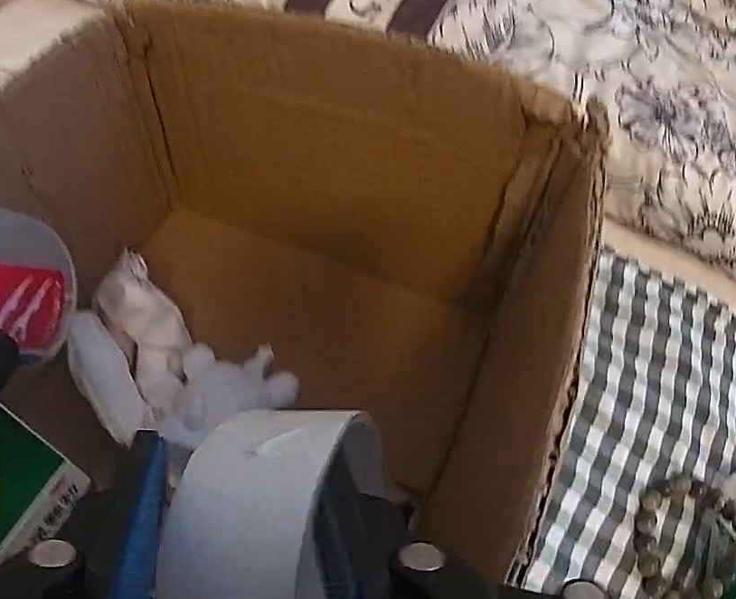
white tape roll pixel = <264, 556>
